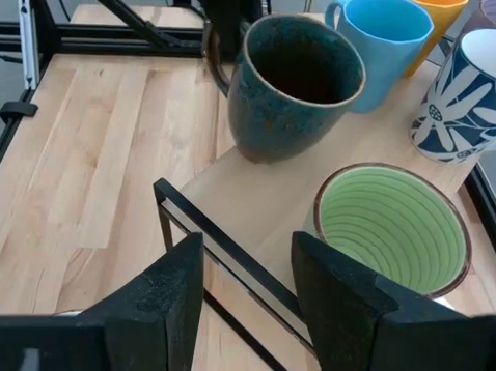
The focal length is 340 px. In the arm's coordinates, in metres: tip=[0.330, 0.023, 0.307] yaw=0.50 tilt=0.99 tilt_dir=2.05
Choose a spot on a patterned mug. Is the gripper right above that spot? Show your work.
Patterned mug: at (493, 85)
Where the gripper would land: below the picture
Gap right in the picture: about 0.211 m
Gap up in the picture: about 0.173 m
Picture right, in the arm's axes = (cos(yaw), sin(yaw)) = (cos(0.50), sin(0.50)) = (0.878, 0.479)
Picture up, in the arm's axes = (-sin(yaw), cos(yaw)) = (-0.479, 0.878)
Move = gap right * picture right + gap up * picture up = 0.211 * (0.878, 0.479) + 0.173 * (-0.479, 0.878) = (0.102, 0.253) m
Goal = tip + move = (0.330, 0.023) + (0.102, 0.253) = (0.432, 0.276) m
Distance to move = sqrt(0.102^2 + 0.253^2) = 0.273 m
Lined up (within 0.02 m)? 0.273 >= 0.02, so no
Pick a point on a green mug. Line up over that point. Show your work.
Green mug: at (382, 216)
Where the gripper would land: below the picture
Gap right in the picture: about 0.104 m
Gap up in the picture: about 0.070 m
Picture right, in the arm's axes = (cos(yaw), sin(yaw)) = (cos(0.50), sin(0.50)) = (0.878, 0.479)
Picture up, in the arm's axes = (-sin(yaw), cos(yaw)) = (-0.479, 0.878)
Move = gap right * picture right + gap up * picture up = 0.104 * (0.878, 0.479) + 0.070 * (-0.479, 0.878) = (0.058, 0.111) m
Goal = tip + move = (0.330, 0.023) + (0.058, 0.111) = (0.388, 0.134) m
Distance to move = sqrt(0.058^2 + 0.111^2) = 0.125 m
Lined up already (within 0.02 m)? 0.125 >= 0.02, so no
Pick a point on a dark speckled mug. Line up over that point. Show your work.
Dark speckled mug: at (280, 131)
Where the gripper would land: below the picture
Gap right in the picture: about 0.040 m
Gap up in the picture: about 0.140 m
Picture right, in the arm's axes = (cos(yaw), sin(yaw)) = (cos(0.50), sin(0.50)) = (0.878, 0.479)
Picture up, in the arm's axes = (-sin(yaw), cos(yaw)) = (-0.479, 0.878)
Move = gap right * picture right + gap up * picture up = 0.040 * (0.878, 0.479) + 0.140 * (-0.479, 0.878) = (-0.032, 0.142) m
Goal = tip + move = (0.330, 0.023) + (-0.032, 0.142) = (0.298, 0.165) m
Distance to move = sqrt((-0.032)^2 + 0.142^2) = 0.146 m
Lined up already (within 0.02 m)? 0.146 >= 0.02, so no
